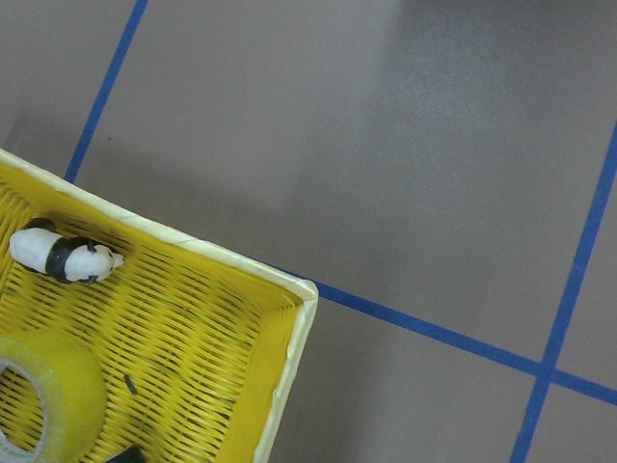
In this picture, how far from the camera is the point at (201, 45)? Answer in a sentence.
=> That's 37.4 cm.
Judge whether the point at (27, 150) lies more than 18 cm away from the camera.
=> yes
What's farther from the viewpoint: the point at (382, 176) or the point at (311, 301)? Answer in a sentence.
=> It would be the point at (382, 176).
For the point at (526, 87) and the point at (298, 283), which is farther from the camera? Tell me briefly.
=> The point at (526, 87), by depth.
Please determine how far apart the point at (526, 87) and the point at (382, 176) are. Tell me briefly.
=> About 12.9 cm apart.
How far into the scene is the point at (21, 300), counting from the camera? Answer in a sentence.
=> I'd estimate 36.0 cm.
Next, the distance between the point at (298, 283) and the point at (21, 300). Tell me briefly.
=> Straight line: 24.7 cm.
